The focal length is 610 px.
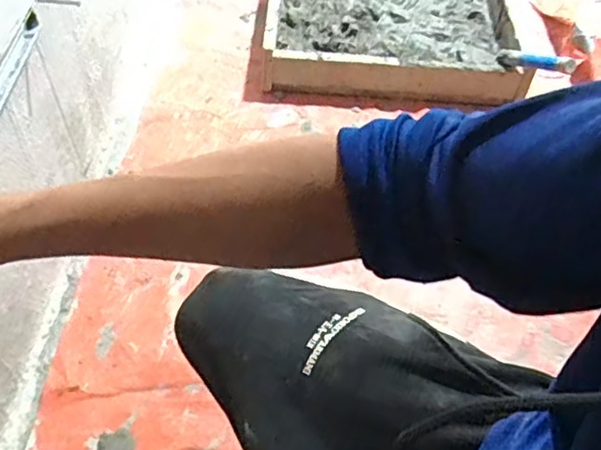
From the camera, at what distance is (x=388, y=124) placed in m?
0.349

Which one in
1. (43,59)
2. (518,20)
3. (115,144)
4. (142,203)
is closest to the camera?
(142,203)

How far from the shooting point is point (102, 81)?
104.3 cm

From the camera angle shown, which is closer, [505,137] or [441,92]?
[505,137]

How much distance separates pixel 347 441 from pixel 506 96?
855mm

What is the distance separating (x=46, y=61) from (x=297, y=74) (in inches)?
19.55

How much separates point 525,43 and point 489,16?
14.6 centimetres

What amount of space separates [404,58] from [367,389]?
775 mm

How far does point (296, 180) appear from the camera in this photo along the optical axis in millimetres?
339

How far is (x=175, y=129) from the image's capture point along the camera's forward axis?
113.5cm

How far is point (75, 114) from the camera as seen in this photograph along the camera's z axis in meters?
0.930

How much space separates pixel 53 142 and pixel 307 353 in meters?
0.503

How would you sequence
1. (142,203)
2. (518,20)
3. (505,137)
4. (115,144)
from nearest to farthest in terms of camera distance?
(505,137), (142,203), (115,144), (518,20)

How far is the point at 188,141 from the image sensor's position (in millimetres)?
1115

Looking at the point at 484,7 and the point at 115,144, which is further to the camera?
the point at 484,7

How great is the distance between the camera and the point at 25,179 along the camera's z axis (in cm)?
77.6

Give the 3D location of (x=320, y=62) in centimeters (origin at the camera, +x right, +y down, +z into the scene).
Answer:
(3.9, -31.1, 114.5)

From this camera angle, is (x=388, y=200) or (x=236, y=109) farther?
(x=236, y=109)

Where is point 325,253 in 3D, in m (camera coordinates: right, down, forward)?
(0.015, 0.016, 0.361)

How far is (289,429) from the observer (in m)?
0.551

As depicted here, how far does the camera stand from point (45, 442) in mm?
799

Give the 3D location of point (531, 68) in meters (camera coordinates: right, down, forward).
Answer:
(0.432, -0.293, 1.098)

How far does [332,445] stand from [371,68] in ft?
2.586
